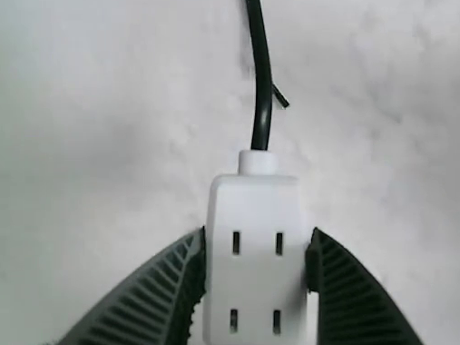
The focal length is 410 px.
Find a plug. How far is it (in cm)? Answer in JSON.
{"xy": [257, 236], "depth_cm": 12.0}
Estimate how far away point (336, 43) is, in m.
0.217
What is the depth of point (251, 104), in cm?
22.9
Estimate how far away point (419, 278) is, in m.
0.239
